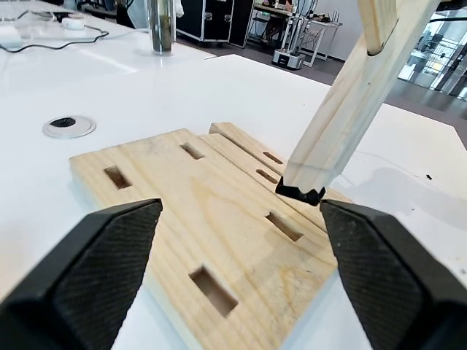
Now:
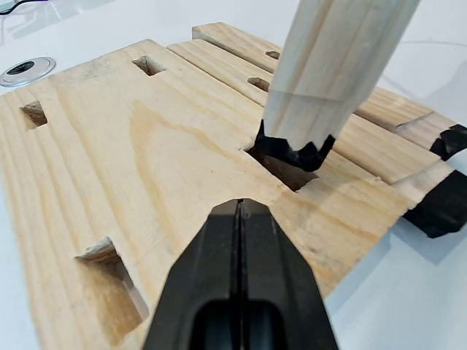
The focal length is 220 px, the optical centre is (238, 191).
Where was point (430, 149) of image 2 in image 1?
hidden
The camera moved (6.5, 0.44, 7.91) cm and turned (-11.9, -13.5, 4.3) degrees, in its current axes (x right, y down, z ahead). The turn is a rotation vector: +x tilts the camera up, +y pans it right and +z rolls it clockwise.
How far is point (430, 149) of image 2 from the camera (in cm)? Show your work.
Same point in image 1: hidden, so can't triangulate
Estimated depth ≈ 12.3 cm
